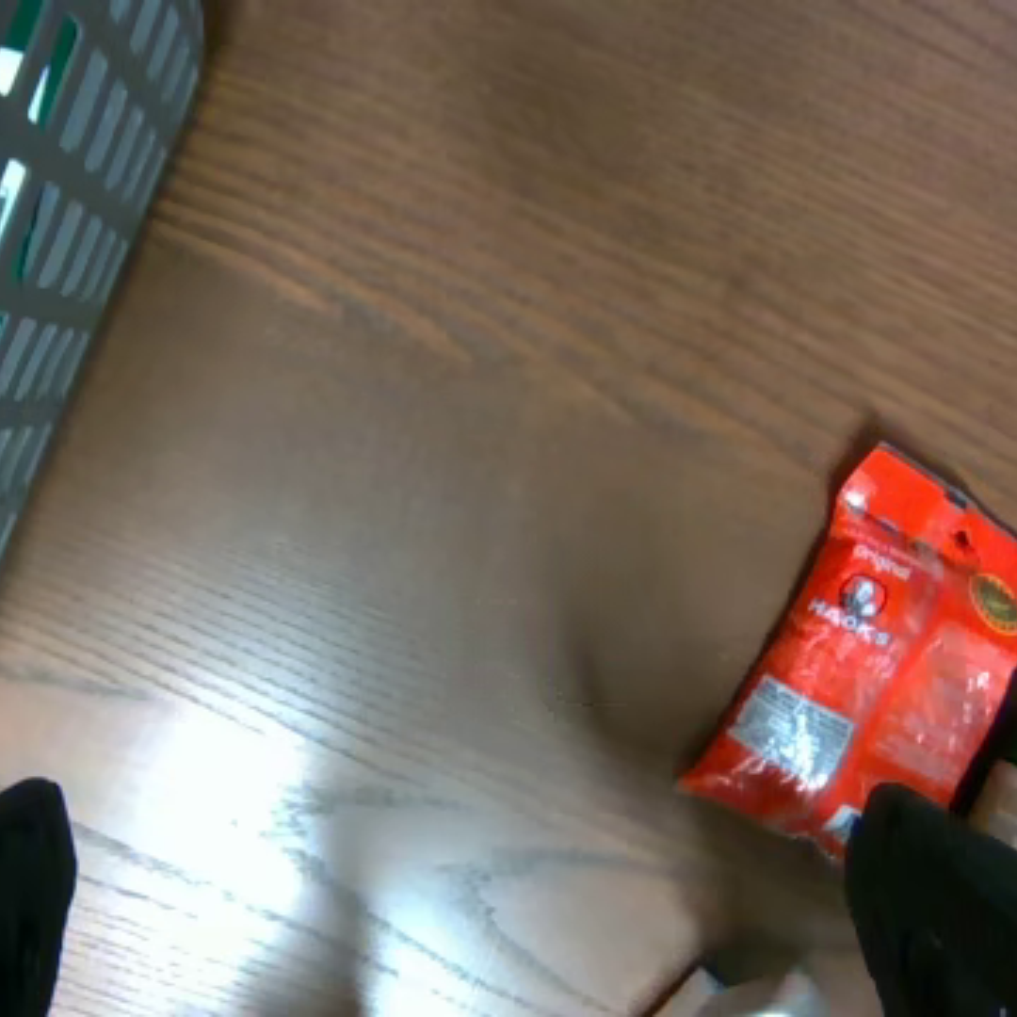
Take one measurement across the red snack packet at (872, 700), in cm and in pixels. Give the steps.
True size ≈ 15.8 cm
Edges: (799, 835), (976, 510)
Size in pixels = sqrt((976 - 799)^2 + (835 - 510)^2) = 370 px
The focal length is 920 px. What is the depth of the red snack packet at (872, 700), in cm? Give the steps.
Depth = focal length * true size / size in pixels = 920 * 15.8 / 370 = 39.3 cm
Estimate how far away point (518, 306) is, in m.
0.390
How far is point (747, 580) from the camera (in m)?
0.403
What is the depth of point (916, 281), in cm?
39.6
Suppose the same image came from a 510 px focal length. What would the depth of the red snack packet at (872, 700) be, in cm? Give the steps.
Depth = focal length * true size / size in pixels = 510 * 15.8 / 370 = 21.8 cm
